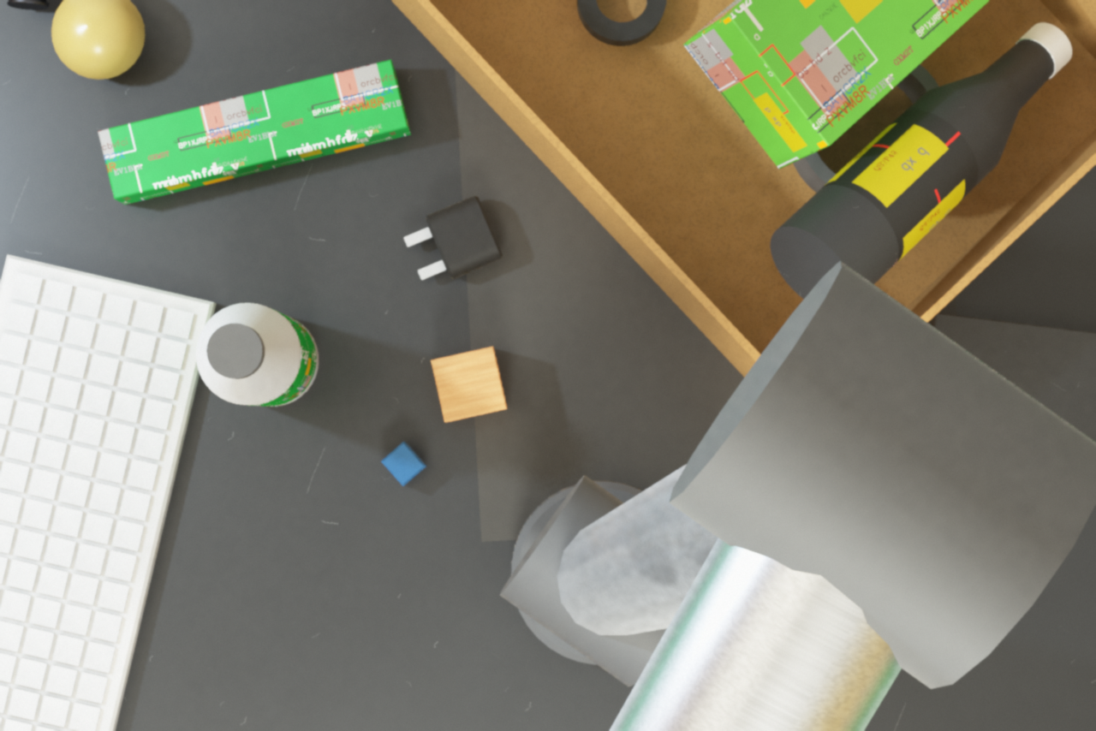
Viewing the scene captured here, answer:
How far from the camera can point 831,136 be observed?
1191mm

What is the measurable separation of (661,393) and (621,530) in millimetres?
395

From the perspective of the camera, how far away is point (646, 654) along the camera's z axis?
1.198 m

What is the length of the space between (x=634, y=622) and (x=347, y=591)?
0.338 m

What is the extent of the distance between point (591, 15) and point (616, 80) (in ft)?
0.145

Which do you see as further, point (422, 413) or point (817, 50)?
point (422, 413)

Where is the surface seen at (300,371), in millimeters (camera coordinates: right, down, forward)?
(-143, 4, 1233)

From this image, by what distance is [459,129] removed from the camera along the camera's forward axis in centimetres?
133.4

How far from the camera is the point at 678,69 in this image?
1.334 m

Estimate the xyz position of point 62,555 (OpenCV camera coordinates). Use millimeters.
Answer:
(-296, 116, 1308)

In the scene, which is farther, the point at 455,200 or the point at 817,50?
the point at 455,200

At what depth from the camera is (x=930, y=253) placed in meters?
1.332

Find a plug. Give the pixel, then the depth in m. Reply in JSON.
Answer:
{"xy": [459, 239], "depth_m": 1.308}

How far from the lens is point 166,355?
51.64 inches

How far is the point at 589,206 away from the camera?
131.0 cm

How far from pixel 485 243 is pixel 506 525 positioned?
0.575 ft

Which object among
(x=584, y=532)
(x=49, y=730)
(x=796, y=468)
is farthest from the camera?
(x=49, y=730)

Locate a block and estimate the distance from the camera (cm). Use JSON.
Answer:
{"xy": [403, 463], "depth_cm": 130.9}

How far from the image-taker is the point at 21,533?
1.308 m
